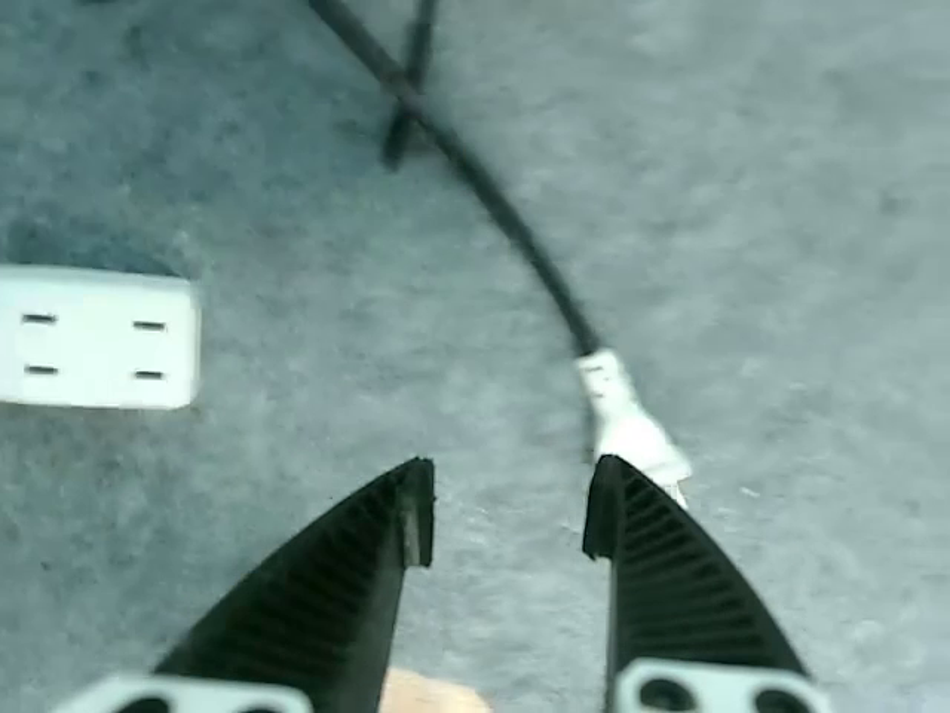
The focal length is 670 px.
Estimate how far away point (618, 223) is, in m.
0.168
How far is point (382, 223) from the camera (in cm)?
16.5
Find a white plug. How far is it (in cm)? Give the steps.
Pixel: (630, 419)
Endpoints: (593, 460), (653, 419)
Size in the image = √((653 - 593)² + (460 - 419)²) = 73 px
True size ≈ 2.0 cm
Distance from the camera = focal length × true size / size in the image = 670 × 2.0 / 73 = 18.4 cm
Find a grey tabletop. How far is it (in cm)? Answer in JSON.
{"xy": [802, 178], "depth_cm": 16.7}
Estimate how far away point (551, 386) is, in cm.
17.8
